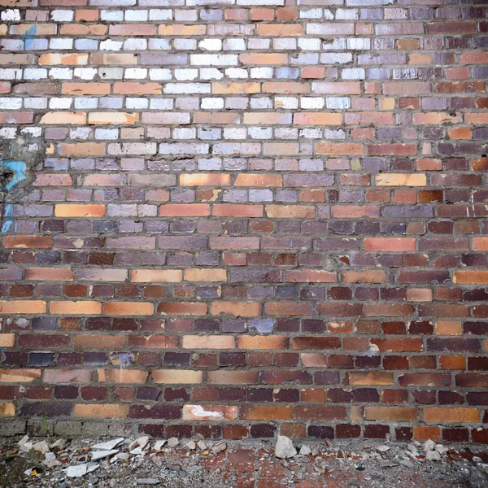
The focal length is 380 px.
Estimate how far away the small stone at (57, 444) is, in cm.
184.3
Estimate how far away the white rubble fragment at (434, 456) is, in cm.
178.5
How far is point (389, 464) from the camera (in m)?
1.754
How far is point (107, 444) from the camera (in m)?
1.829
